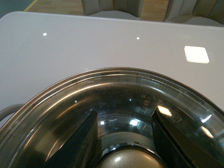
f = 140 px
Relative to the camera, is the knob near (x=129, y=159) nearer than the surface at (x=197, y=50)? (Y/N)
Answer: Y.
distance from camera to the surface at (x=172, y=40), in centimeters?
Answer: 43.6 cm.
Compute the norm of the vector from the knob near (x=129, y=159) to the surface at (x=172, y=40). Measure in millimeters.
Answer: 445 mm.
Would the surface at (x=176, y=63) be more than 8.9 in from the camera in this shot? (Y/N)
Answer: Y.
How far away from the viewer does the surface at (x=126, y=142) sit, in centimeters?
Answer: 7.8 cm.
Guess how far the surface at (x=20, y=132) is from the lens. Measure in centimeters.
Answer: 14.3 cm.
